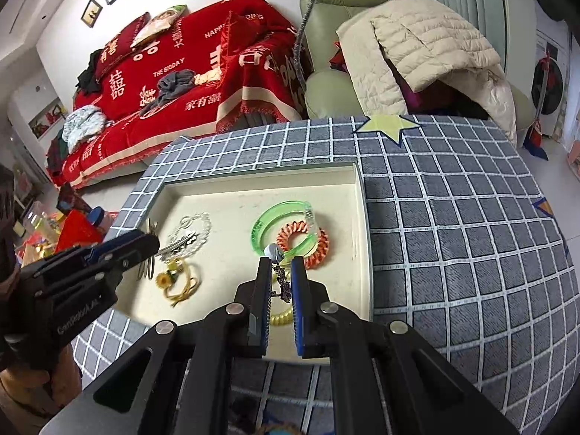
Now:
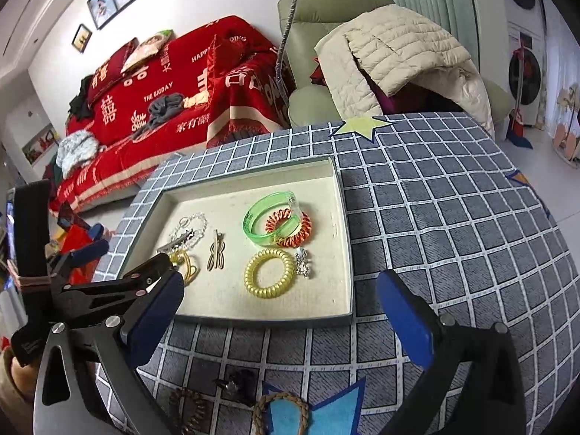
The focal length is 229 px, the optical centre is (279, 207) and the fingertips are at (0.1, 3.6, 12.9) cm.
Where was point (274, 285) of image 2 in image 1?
[283, 312]
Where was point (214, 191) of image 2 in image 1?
[221, 188]
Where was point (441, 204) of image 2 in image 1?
[469, 232]
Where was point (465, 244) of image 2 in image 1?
[487, 282]
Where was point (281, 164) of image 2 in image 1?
[297, 164]
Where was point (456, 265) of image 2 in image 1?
[475, 305]
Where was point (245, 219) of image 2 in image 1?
[254, 229]
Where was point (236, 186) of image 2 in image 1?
[246, 185]
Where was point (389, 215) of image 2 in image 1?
[414, 239]
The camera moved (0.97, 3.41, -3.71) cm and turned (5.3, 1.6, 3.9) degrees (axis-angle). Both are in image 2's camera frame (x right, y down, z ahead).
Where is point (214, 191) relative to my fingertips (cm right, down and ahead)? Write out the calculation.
Same point in image 1: (221, 188)
Lens distortion: small
With the camera's turn undone = (221, 188) rotated by (-5.3, -1.6, -3.9) degrees = (214, 213)
Parallax in y = 213 − 191 = 22 px
Pixels from centre = 213 − 207 = 6 px
Depth = (focal length × move down − pixels from centre × move ahead) ÷ parallax = (229 × 3.41 − 6 × (-3.71)) ÷ 22 = (780.89 − (-22.26)) ÷ 22 = 803.15 ÷ 22 = 36.5 cm
Right of the camera ≈ -10.6 cm
Down from the camera ≈ -2.5 cm
Offset = (right, down, depth) − fingertips = (-10.6, -2.5, 36.5) − (0.1, 3.6, 12.9) = (-10.7, -6.1, 23.6) cm
Would closing now pinch that exact spot? no
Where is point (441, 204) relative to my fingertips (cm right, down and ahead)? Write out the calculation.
Same point in image 1: (469, 232)
Lens distortion: too large to triangulate
Depth ≈ 22.9 cm
Right of the camera ≈ 19.9 cm
Down from the camera ≈ -0.3 cm
Offset = (right, down, depth) − fingertips = (19.9, -0.3, 22.9) − (0.1, 3.6, 12.9) = (19.8, -3.9, 10.0) cm
Would closing now pinch that exact spot? no
